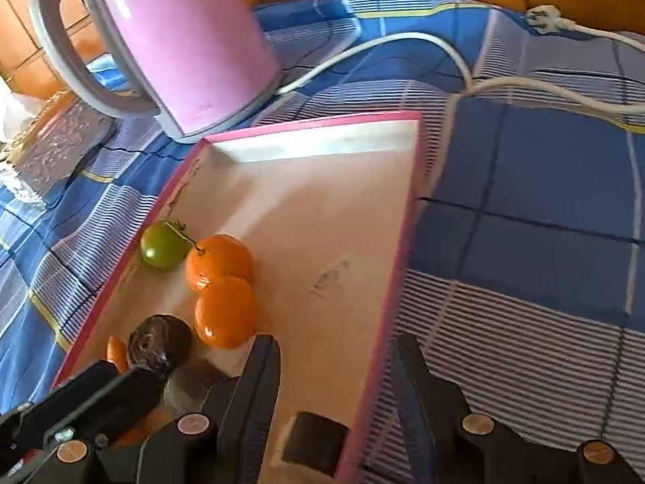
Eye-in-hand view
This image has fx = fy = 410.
Operator: Would shoving the round orange fruit seen at (215,256) leftward bring it closer to the middle of the picture?
Robot: no
Operator: Because of the blue checked cloth seen at (590,283), which side of the frame is the safe lane, right or left?
Robot: left
